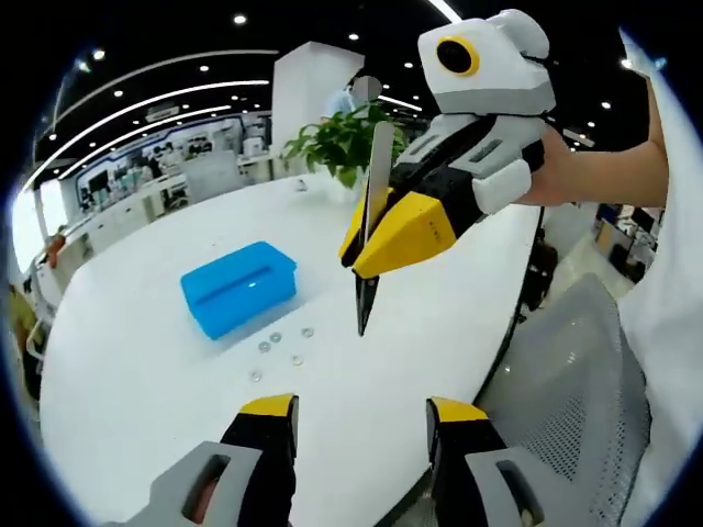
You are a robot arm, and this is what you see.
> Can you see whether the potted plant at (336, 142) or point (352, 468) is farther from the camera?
The potted plant at (336, 142).
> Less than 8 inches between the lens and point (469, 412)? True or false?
True.
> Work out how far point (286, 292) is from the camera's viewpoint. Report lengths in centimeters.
Roughly 33.3 centimeters.
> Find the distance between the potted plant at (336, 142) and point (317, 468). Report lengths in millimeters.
Roughly 684 millimeters.
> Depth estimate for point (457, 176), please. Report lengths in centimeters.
Roughly 8.7 centimeters.
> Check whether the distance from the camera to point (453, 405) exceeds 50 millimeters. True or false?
True.
